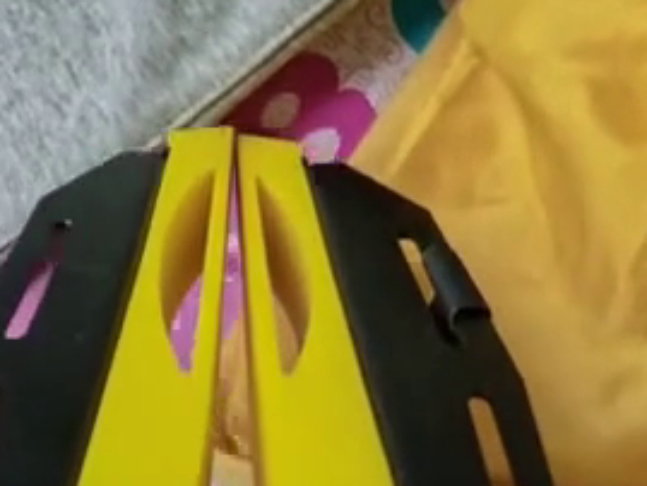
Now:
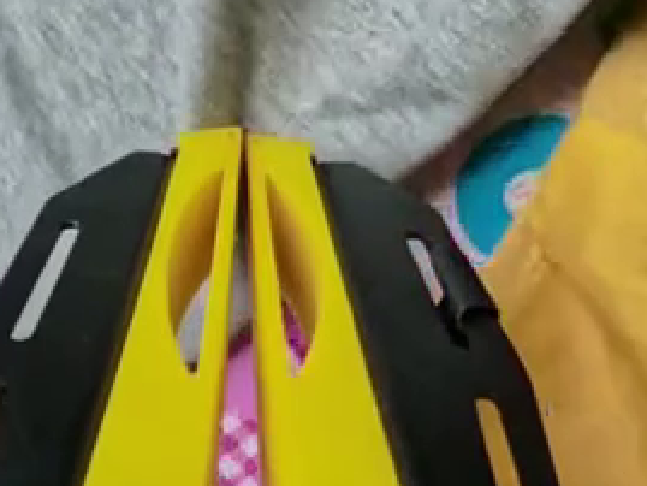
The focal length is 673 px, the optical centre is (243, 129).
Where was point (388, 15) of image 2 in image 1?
out of view
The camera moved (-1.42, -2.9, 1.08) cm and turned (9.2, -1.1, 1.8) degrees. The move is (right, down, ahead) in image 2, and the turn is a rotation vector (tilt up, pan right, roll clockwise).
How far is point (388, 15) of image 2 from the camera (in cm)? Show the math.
Same point in image 1: out of view, so can't triangulate
Estimated depth ≈ 17.2 cm
